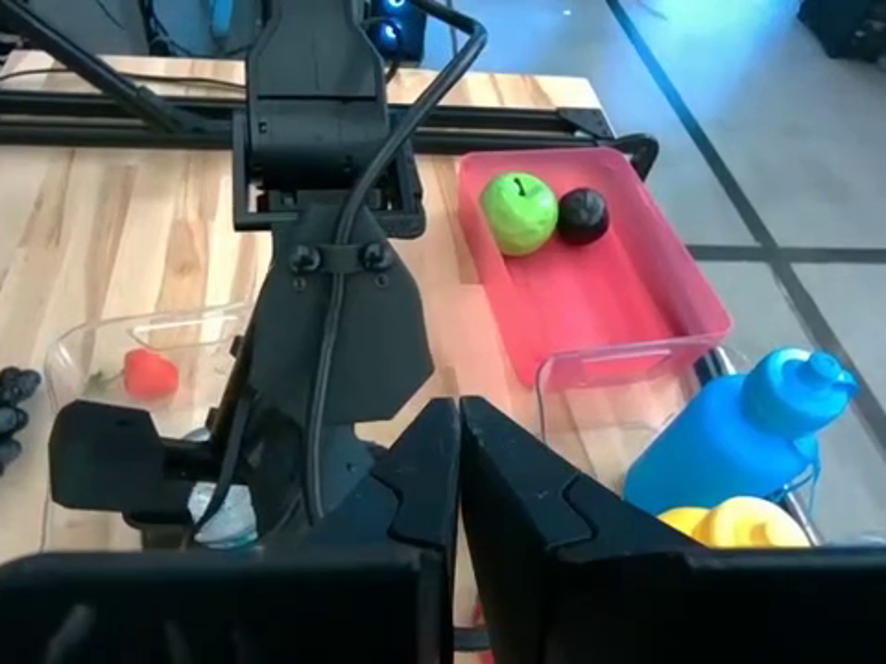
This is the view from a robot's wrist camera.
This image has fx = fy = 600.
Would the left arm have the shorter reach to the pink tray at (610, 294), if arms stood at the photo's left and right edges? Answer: No
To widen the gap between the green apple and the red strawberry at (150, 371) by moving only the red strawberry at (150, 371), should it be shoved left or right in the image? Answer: Left
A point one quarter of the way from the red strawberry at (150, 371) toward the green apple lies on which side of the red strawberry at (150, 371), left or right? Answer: Right
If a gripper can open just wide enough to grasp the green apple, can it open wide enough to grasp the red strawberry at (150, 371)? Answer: Yes
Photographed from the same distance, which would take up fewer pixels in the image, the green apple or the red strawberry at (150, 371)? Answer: The red strawberry
